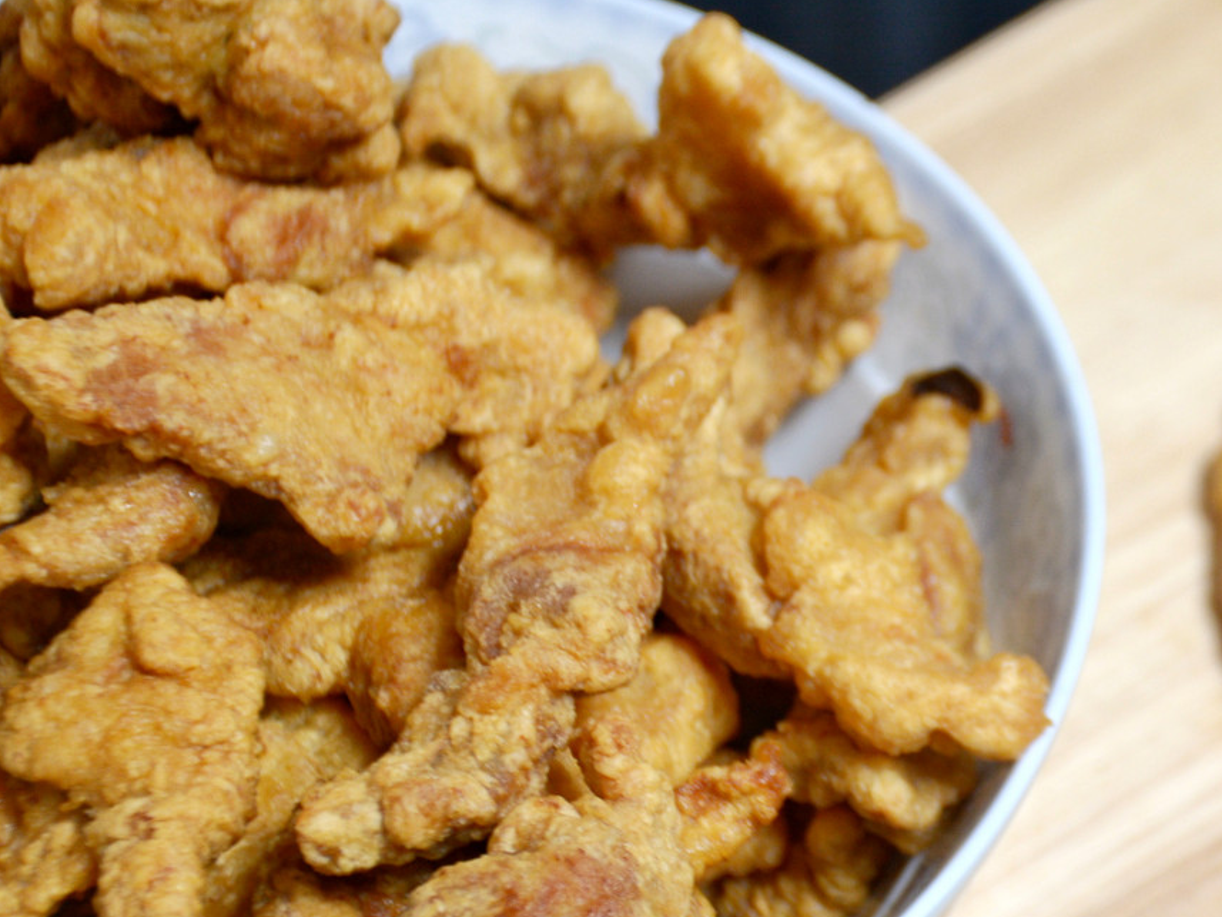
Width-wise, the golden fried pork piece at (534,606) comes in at 25 millimeters.
